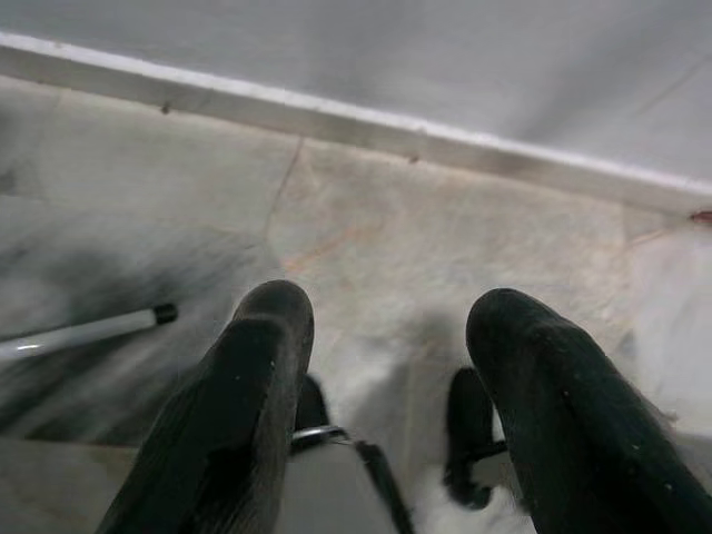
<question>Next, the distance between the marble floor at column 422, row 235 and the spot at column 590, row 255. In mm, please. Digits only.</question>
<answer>287</answer>
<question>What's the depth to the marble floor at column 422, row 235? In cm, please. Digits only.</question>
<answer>70</answer>
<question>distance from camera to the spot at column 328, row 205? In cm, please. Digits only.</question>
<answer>69</answer>
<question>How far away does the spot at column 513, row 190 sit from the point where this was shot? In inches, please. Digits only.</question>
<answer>29</answer>
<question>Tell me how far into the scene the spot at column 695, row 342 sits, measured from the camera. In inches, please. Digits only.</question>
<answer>29</answer>
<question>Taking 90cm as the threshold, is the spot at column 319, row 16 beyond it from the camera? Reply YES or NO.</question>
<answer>NO</answer>
